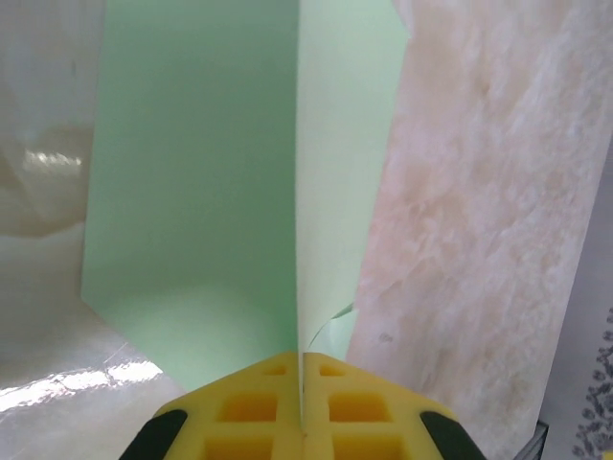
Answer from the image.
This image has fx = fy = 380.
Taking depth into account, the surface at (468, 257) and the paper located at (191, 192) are twenty-one centimetres apart.
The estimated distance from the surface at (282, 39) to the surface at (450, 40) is twelve centimetres.
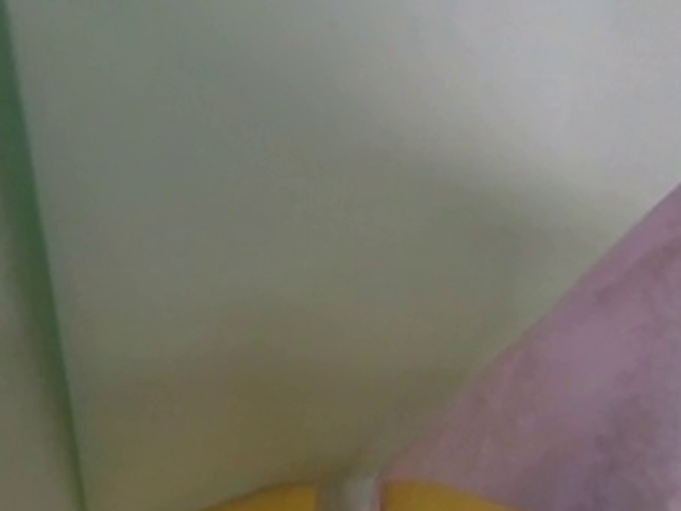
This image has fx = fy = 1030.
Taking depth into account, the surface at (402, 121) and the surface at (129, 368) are three centimetres apart.
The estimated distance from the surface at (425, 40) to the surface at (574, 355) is five centimetres.
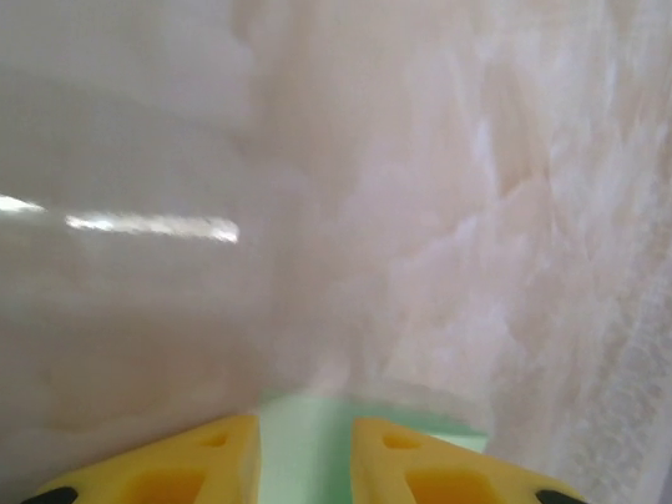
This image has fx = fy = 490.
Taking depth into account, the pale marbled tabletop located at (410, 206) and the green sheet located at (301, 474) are six centimetres apart.
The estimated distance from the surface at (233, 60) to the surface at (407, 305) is seven centimetres.
